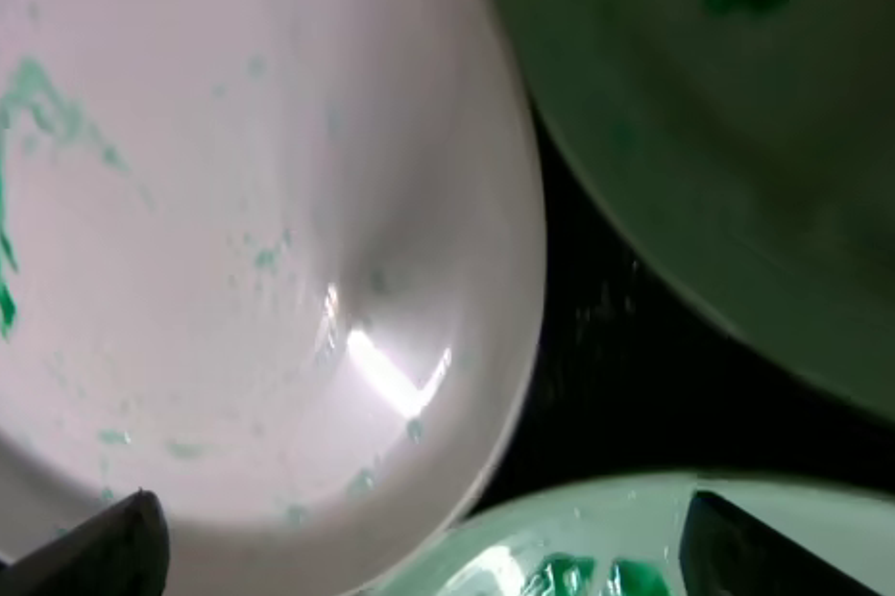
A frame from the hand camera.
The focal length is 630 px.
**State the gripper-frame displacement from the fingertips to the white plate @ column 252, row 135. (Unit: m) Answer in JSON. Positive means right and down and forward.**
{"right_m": -0.032, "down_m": -0.053, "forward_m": 0.052}

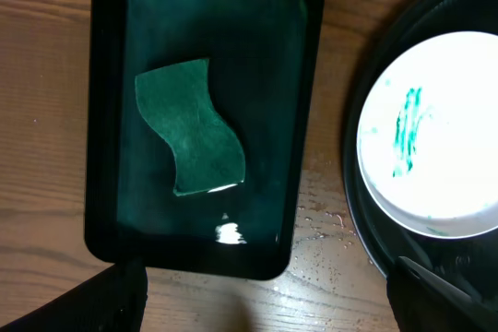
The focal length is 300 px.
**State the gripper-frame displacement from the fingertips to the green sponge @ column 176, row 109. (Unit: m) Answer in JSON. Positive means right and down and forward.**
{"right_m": -0.080, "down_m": -0.001, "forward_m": 0.189}

